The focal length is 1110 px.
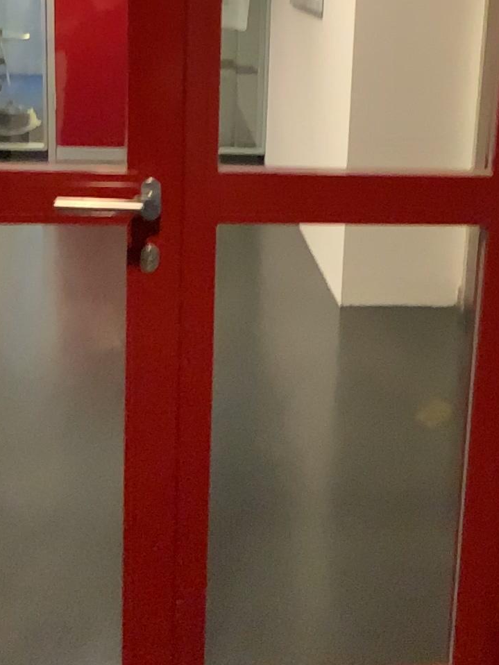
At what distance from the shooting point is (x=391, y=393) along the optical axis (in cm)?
384

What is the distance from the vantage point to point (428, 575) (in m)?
2.73

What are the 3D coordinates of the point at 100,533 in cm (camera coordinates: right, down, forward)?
(-38, 51, 295)

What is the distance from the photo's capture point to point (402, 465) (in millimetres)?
3321

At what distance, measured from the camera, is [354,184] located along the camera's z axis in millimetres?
1934

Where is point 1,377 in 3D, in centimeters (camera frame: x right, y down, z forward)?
(-85, 15, 391)

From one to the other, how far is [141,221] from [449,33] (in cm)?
291

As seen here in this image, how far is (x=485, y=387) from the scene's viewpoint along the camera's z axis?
6.56ft

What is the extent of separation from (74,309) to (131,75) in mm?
2845

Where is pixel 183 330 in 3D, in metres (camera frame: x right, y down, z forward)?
(-0.11, 0.00, 1.91)

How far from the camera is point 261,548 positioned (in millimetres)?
2877

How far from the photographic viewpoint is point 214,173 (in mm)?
1857

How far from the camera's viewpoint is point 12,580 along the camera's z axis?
107 inches

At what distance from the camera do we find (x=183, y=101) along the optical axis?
1785mm
